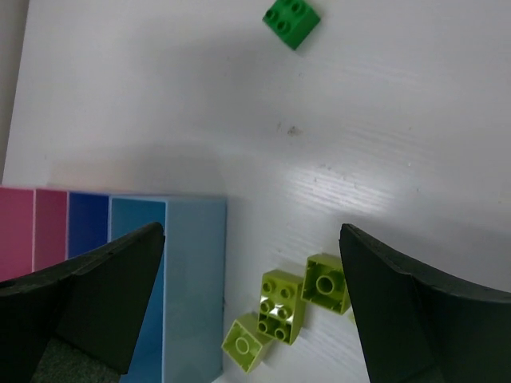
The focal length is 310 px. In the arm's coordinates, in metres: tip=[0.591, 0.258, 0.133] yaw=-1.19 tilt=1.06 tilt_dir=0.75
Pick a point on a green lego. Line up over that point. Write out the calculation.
Green lego: pixel (243, 345)
Going straight down, the gripper lands at: (332, 224)
Gap right in the image: about -0.072 m
Gap up in the image: about -0.100 m
Image right, in the arm's axes = (cos(yaw), sin(yaw)) = (cos(-1.19), sin(-1.19)) = (0.372, -0.928)
Image up, in the arm's axes = (-sin(yaw), cos(yaw)) = (0.928, 0.372)
Move = gap right * image right + gap up * image up = -0.072 * (0.372, -0.928) + (-0.100) * (0.928, 0.372) = (-0.120, 0.030) m
New position = tip + move = (0.591, 0.258) + (-0.120, 0.030) = (0.471, 0.288) m
Distance to move = sqrt((-0.120)^2 + 0.030^2) = 0.124 m
Lined up before moving (within 0.02 m)? 0.124 >= 0.02, so no
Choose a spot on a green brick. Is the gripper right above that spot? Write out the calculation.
Green brick: pixel (281, 305)
Going straight down, the gripper lands at: (332, 224)
Gap right in the image: about -0.036 m
Gap up in the image: about -0.062 m
Image right, in the arm's axes = (cos(yaw), sin(yaw)) = (cos(-1.19), sin(-1.19)) = (0.372, -0.928)
Image up, in the arm's axes = (-sin(yaw), cos(yaw)) = (0.928, 0.372)
Move = gap right * image right + gap up * image up = -0.036 * (0.372, -0.928) + (-0.062) * (0.928, 0.372) = (-0.071, 0.010) m
New position = tip + move = (0.591, 0.258) + (-0.071, 0.010) = (0.520, 0.268) m
Distance to move = sqrt((-0.071)^2 + 0.010^2) = 0.072 m
Lined up (within 0.02 m)? 0.072 >= 0.02, so no
